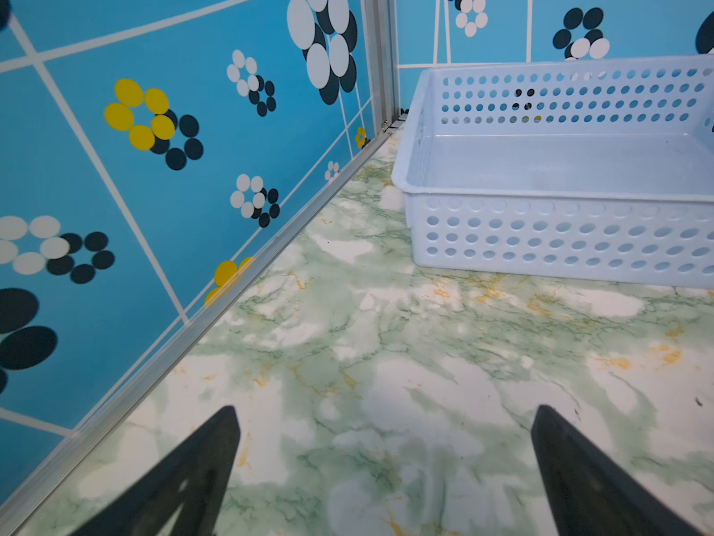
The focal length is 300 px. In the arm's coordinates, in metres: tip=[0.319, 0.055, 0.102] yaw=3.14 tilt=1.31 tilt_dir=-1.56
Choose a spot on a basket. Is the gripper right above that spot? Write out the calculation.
Basket: pixel (612, 170)
Going straight down, the gripper lands at: (392, 498)
Offset right in the picture ≈ 0.257 m
Offset up in the picture ≈ 0.266 m
Picture right, in the arm's axes = (cos(yaw), sin(yaw)) = (cos(3.14), sin(3.14)) = (-1.000, 0.002)
Picture up, in the arm's axes = (-sin(yaw), cos(yaw)) = (-0.002, -1.000)
Move = offset right · picture right + offset up · picture up = 0.257 · (-1.000, 0.002) + 0.266 · (-0.002, -1.000) = (-0.258, -0.265) m
New position = tip + move = (0.319, 0.055) + (-0.258, -0.265) = (0.061, -0.210) m
Length of the move = √((-0.258)² + (-0.265)²) = 0.370 m
Lined up (within 0.02 m)? 0.370 ≥ 0.02, so no
